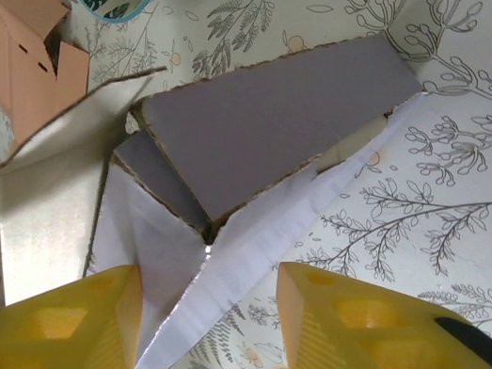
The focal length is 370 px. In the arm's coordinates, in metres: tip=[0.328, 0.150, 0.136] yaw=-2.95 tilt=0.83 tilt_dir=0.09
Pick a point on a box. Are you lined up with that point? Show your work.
Box: pixel (278, 120)
Going straight down, the gripper lands at: (210, 282)
Gap right in the image ≈ 0.000 m
Gap up in the image ≈ 0.038 m
Image right, in the arm's axes = (cos(yaw), sin(yaw)) = (cos(-2.95), sin(-2.95)) = (-0.982, -0.190)
Image up, in the arm's axes = (-sin(yaw), cos(yaw)) = (0.190, -0.982)
Move = gap right × image right + gap up × image up = 0.000 × (-0.982, -0.190) + 0.038 × (0.190, -0.982) = (0.007, -0.037) m
Target = tip + move = (0.328, 0.150) + (0.007, -0.037) = (0.335, 0.113) m
Length of the move = √(0.007² + (-0.037)²) = 0.038 m
Lined up (within 0.02 m)? 0.038 ≥ 0.02, so no
